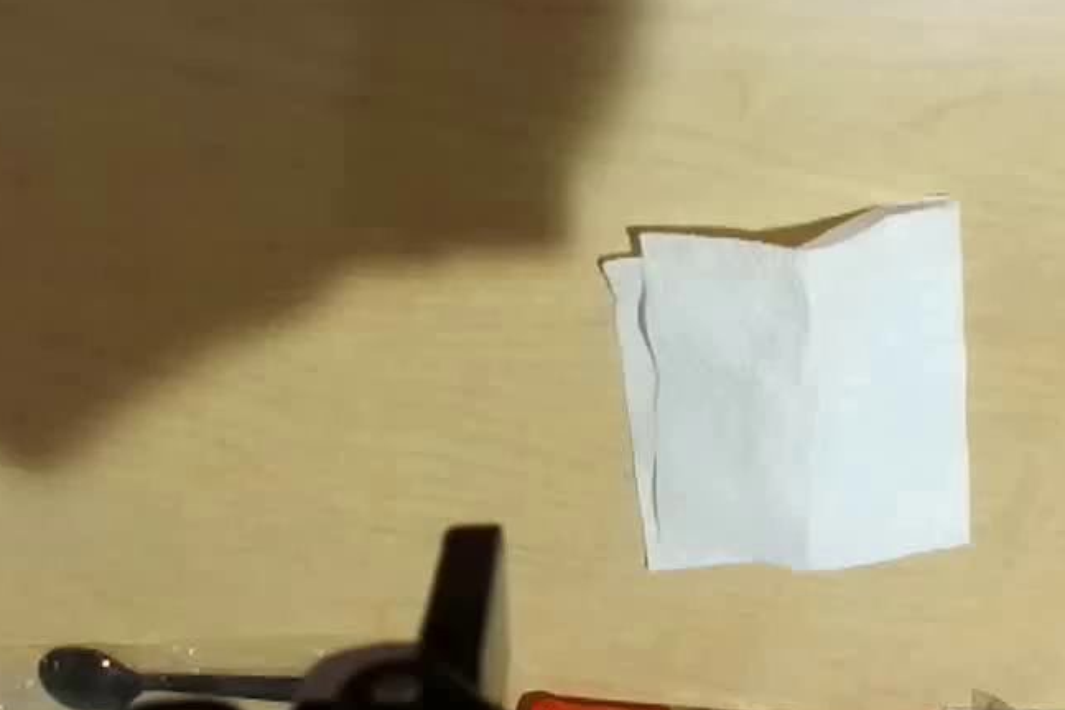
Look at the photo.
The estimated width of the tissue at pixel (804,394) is one hundred thirty-six millimetres.
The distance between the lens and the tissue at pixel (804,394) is four hundred eighty-three millimetres.
